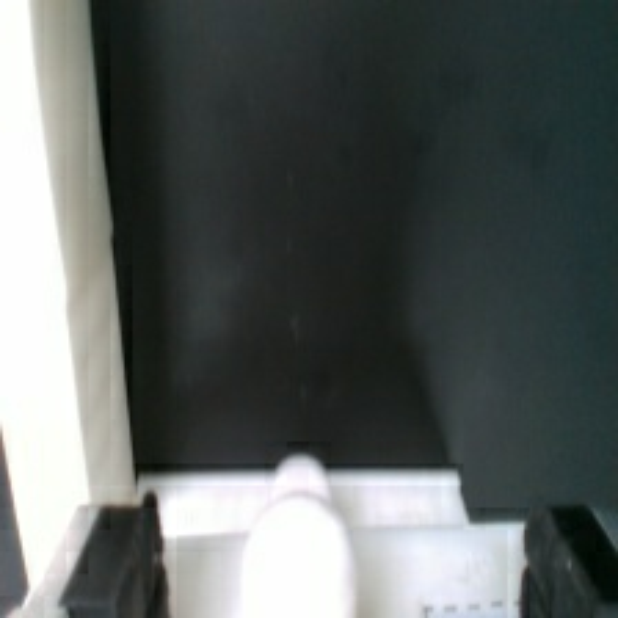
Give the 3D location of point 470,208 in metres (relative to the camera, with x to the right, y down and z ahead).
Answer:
(0.049, -0.017, 0.135)

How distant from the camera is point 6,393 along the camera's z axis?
10.8 cm

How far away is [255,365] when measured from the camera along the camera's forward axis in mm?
145

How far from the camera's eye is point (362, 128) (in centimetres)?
12.8

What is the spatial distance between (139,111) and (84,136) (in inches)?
0.62

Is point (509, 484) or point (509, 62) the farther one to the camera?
point (509, 484)

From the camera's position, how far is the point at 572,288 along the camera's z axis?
143 millimetres

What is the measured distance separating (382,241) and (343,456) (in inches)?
1.83

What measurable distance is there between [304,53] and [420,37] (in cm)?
3.3

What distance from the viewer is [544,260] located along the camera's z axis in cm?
14.0

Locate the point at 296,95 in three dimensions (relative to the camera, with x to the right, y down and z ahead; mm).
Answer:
(-5, -34, 125)

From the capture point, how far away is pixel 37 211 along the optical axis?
9.9cm

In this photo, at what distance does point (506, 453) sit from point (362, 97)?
0.293 feet

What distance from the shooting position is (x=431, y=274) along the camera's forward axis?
0.459 feet

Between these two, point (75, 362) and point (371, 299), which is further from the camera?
point (371, 299)

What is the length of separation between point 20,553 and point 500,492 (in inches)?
6.85

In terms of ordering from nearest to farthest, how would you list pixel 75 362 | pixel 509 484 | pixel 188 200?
pixel 75 362 → pixel 188 200 → pixel 509 484

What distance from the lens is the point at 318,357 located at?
14.5cm

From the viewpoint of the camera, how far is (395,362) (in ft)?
0.481

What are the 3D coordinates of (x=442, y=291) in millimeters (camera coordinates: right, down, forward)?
(42, -2, 141)

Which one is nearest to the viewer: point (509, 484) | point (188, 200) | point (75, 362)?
point (75, 362)

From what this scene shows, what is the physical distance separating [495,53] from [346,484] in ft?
0.298

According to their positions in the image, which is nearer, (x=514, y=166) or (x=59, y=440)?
(x=59, y=440)
